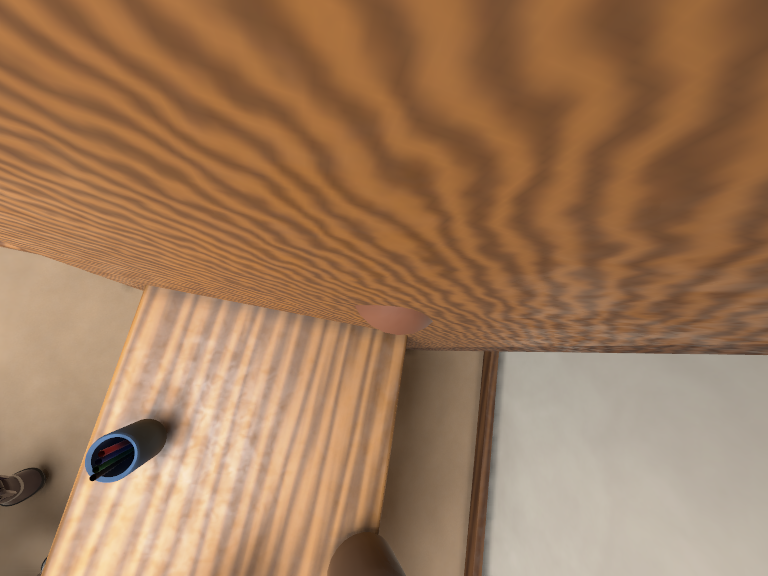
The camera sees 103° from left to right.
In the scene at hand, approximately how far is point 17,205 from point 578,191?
501 mm

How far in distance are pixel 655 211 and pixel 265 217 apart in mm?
242

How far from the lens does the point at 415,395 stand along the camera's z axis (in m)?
1.712

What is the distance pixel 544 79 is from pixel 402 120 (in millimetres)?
50

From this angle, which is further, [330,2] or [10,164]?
[10,164]

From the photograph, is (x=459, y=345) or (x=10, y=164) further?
(x=459, y=345)

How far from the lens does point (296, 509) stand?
798 mm

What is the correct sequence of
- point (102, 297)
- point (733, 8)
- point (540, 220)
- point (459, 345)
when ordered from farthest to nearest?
point (102, 297)
point (459, 345)
point (540, 220)
point (733, 8)

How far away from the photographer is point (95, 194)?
0.821 feet

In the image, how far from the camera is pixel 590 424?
117.1 cm

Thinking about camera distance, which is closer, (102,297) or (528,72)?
(528,72)

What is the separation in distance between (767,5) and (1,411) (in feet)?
7.107

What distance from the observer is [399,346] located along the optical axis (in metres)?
0.945

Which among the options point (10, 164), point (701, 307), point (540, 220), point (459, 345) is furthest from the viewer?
point (459, 345)

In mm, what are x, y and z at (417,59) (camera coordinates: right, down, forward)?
(10, -71, 96)

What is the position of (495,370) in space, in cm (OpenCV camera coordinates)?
(64.3, 47.6, 176.8)

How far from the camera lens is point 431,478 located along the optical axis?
1647mm

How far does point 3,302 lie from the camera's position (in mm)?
1358

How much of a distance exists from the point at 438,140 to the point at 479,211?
0.201 feet

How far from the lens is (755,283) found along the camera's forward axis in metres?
0.207

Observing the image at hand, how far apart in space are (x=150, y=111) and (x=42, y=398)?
189.8cm

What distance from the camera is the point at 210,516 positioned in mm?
752

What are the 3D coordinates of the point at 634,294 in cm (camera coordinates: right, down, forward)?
(21.8, 0.6, 26.7)
